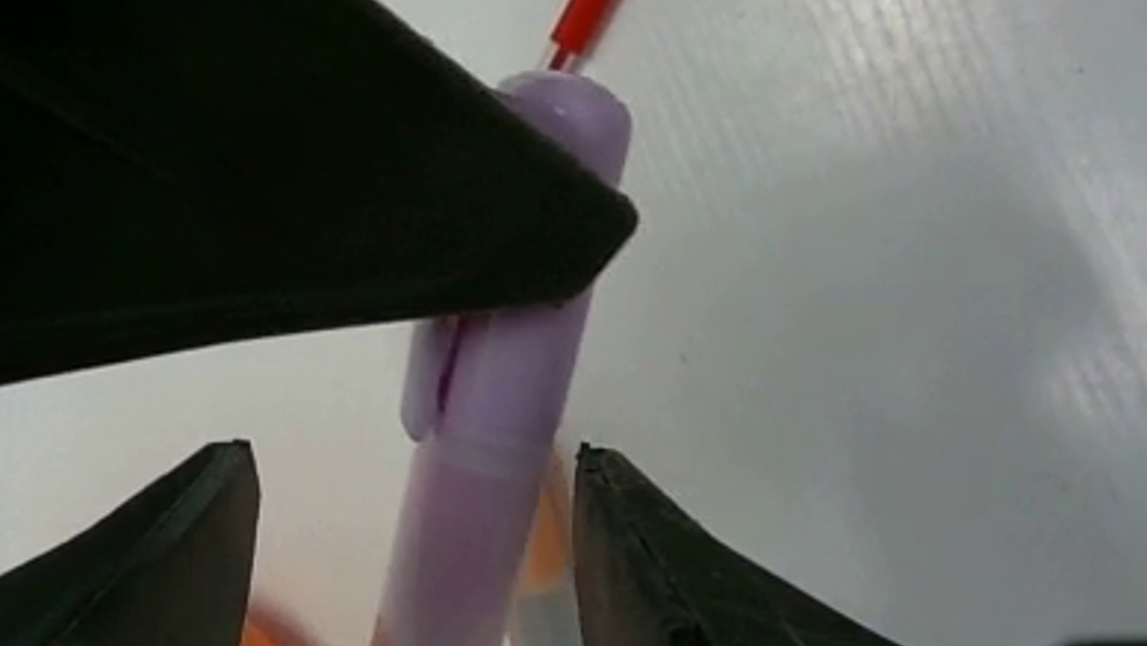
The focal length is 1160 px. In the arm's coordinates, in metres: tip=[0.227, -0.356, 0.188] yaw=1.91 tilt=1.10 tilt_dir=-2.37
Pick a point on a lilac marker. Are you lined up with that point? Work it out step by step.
Lilac marker: at (487, 376)
Where the gripper would land if it went straight down: (880, 441)
Offset right in the image ≈ 0.022 m, ignoring height (the point only appears left of the landing spot because of the viewpoint)
Offset up in the image ≈ 0.012 m
Image right, in the arm's axes = (cos(yaw), sin(yaw)) = (cos(1.91), sin(1.91)) = (-0.333, 0.943)
Image up, in the arm's axes = (-sin(yaw), cos(yaw)) = (-0.943, -0.333)
Move = offset right × image right + offset up × image up = 0.022 × (-0.333, 0.943) + 0.012 × (-0.943, -0.333) = (-0.019, 0.017) m
Target = tip + move = (0.227, -0.356) + (-0.019, 0.017) = (0.208, -0.339) m
Distance to move = √((-0.019)² + 0.017²) = 0.025 m
Lined up (within 0.02 m)? 0.025 ≥ 0.02, so no
